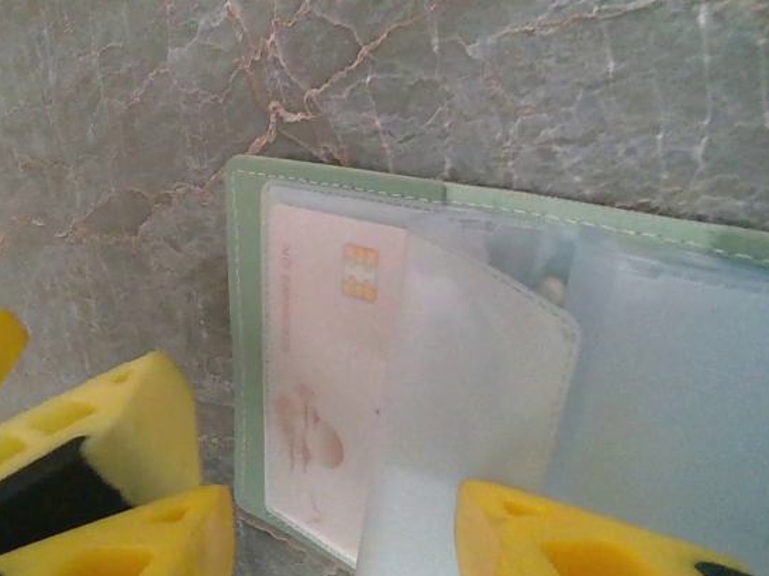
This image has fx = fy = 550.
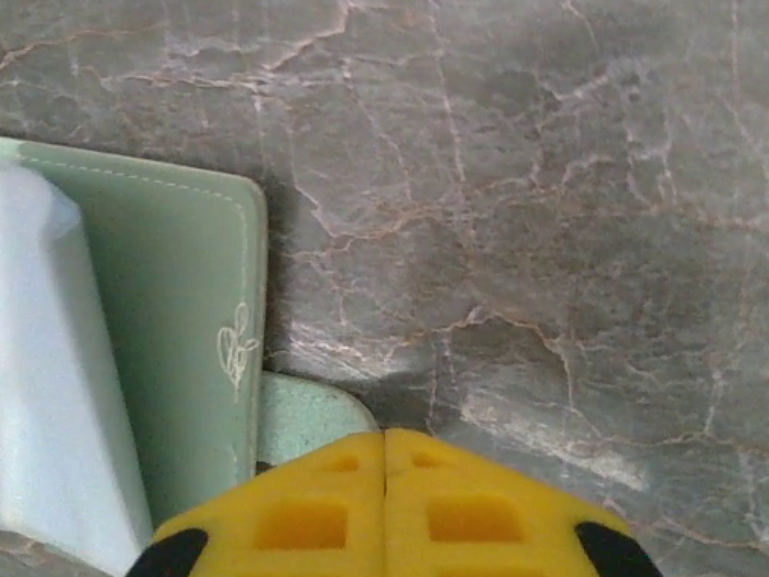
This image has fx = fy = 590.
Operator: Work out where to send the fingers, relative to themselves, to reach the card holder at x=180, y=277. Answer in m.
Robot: left by 0.042, up by 0.012, forward by 0.036
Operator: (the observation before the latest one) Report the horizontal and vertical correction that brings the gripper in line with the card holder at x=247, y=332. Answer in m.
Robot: left by 0.025, up by 0.001
